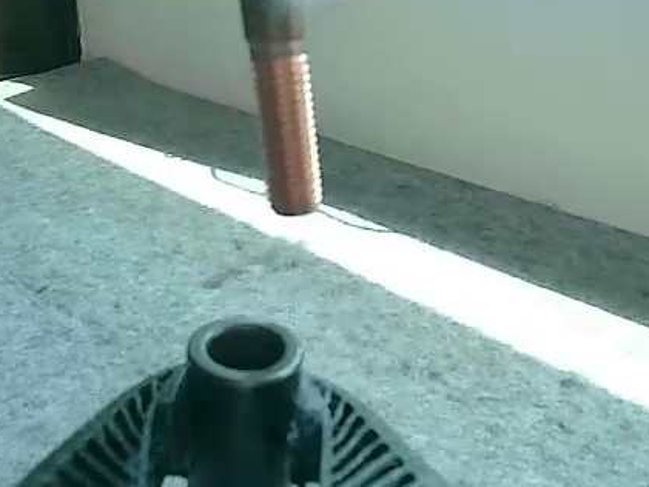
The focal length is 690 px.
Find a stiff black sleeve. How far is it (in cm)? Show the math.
Position in the image: (242, 415)
Endpoints: (174, 423), (292, 437)
Size in pixels = √((292 - 174)² + (437 - 423)²) = 119 px
True size ≈ 1.9 cm
Distance = focal length · true size / size in pixels = 690 · 1.9 / 119 = 11.0 cm
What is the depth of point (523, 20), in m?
0.453
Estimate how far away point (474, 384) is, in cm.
32.6
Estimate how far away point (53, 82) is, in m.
0.708
